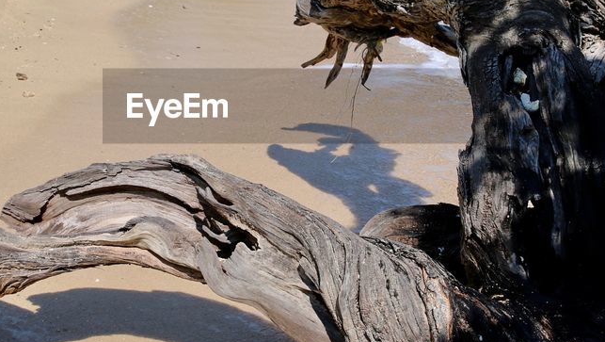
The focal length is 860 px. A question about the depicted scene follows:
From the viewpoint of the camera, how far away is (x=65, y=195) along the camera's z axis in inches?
129

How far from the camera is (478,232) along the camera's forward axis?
8.82 ft

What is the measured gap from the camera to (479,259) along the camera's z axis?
8.97 feet

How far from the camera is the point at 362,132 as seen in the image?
621 centimetres

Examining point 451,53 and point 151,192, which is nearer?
point 151,192

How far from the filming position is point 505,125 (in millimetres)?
2717

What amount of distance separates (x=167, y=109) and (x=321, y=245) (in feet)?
12.6

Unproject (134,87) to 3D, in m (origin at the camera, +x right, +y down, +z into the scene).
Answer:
(-1.32, -0.65, 6.65)

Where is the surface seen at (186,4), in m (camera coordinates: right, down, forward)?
(-1.25, -1.80, 9.14)

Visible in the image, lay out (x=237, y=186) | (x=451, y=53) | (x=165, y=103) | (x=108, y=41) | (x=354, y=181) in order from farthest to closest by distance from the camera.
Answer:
(x=108, y=41)
(x=165, y=103)
(x=354, y=181)
(x=451, y=53)
(x=237, y=186)

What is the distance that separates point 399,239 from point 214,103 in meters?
3.53

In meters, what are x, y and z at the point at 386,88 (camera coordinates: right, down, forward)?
(0.69, -0.69, 7.10)

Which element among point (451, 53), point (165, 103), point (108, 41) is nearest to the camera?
point (451, 53)

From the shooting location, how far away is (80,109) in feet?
20.2

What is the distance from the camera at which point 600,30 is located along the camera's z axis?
3.08 metres

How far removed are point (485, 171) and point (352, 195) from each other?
97.9 inches

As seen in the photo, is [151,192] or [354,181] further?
[354,181]

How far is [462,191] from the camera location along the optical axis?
2.75 m

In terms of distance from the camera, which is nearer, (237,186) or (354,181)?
(237,186)

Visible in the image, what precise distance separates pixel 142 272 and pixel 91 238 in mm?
1135

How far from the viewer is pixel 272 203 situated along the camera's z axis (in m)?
2.93

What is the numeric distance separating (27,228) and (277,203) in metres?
1.05

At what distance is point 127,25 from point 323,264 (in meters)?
5.99
